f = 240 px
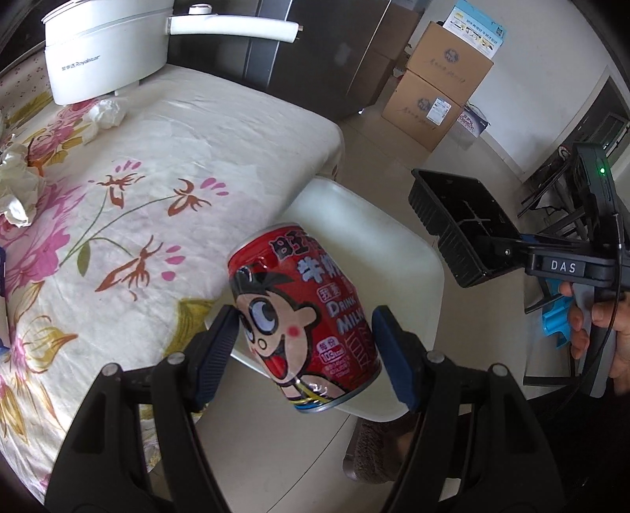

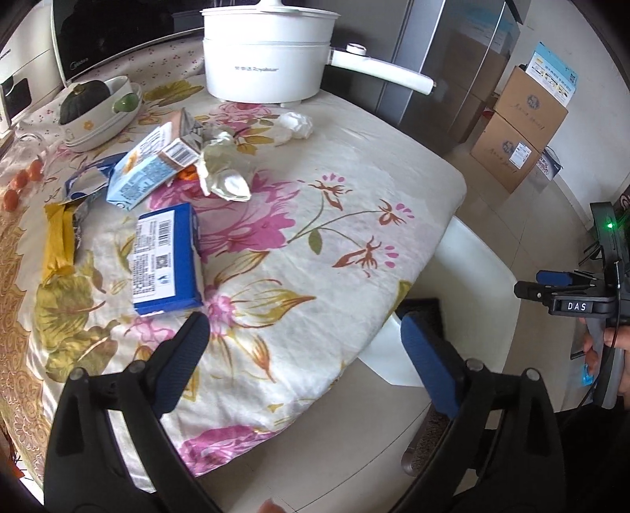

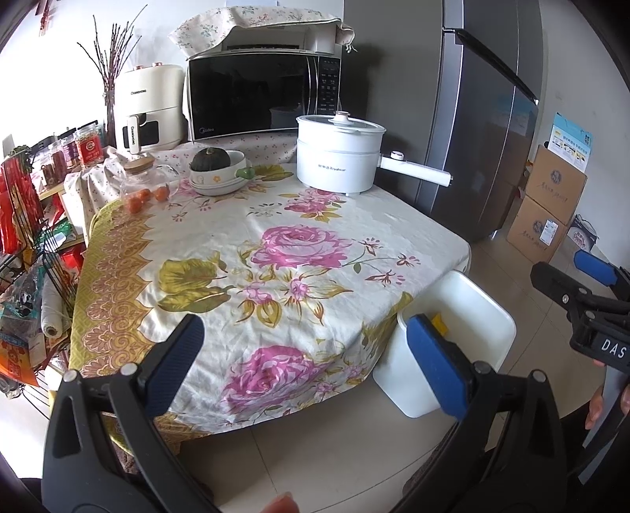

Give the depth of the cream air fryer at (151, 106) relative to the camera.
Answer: Maybe 52.3 cm.
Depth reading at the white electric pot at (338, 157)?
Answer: I'd estimate 53.4 cm.
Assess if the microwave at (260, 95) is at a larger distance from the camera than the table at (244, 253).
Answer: yes
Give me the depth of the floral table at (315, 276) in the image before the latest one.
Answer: It's roughly 20.3 cm from the lens.
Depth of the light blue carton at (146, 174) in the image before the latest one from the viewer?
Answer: The depth is 18.5 cm.
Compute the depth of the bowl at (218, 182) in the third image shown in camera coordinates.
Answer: Around 54.1 cm.
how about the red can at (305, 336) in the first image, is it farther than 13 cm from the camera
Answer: no
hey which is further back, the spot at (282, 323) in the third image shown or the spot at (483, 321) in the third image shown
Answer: Farther: the spot at (483, 321) in the third image shown
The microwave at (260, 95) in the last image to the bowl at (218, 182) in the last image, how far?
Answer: It's about 28.9 cm.
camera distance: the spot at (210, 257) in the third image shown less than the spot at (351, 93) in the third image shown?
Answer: yes
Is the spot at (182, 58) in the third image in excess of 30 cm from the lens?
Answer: yes
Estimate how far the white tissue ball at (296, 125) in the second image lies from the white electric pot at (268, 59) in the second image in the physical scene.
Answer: Around 12.6 cm, point to point.
